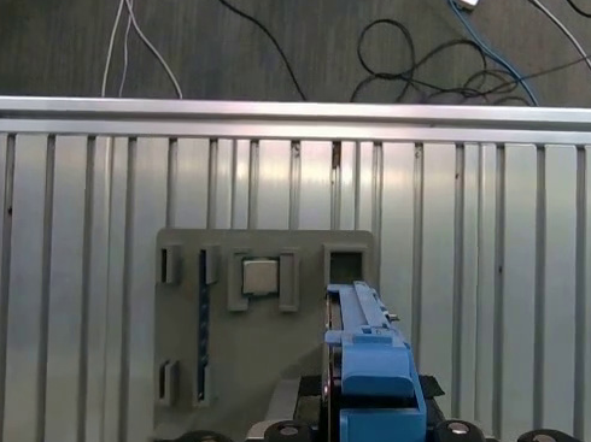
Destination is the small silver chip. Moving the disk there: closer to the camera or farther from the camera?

farther

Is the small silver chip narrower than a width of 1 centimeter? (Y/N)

N

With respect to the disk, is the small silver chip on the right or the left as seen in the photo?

left

